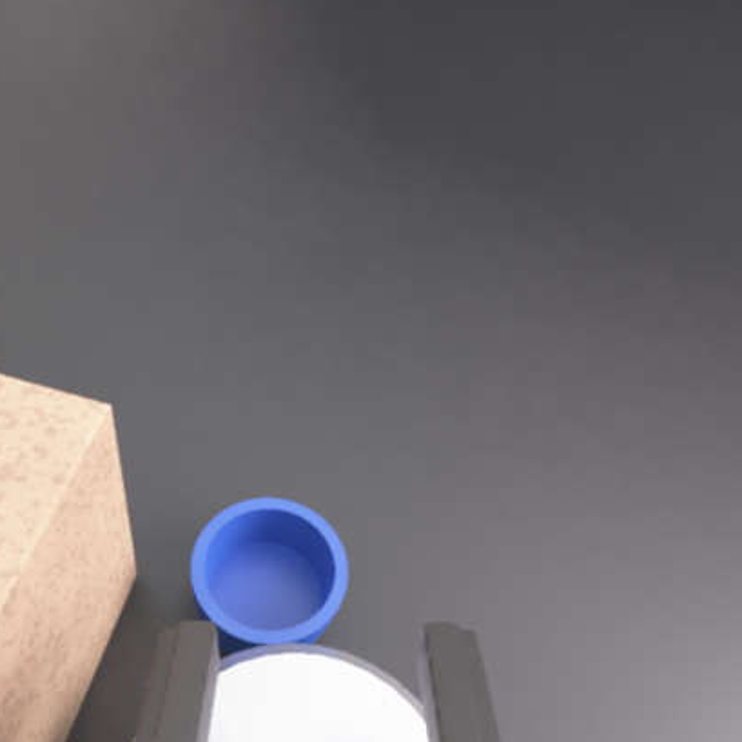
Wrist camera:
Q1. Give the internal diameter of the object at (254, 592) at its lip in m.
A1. About 0.04 m.

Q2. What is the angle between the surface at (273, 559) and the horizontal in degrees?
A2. About 0 degrees.

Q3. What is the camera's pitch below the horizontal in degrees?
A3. About 48 degrees.

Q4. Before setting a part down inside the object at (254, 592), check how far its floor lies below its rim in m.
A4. About 0.02 m.

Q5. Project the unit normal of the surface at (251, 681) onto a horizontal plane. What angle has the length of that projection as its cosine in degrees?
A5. About 90 degrees.

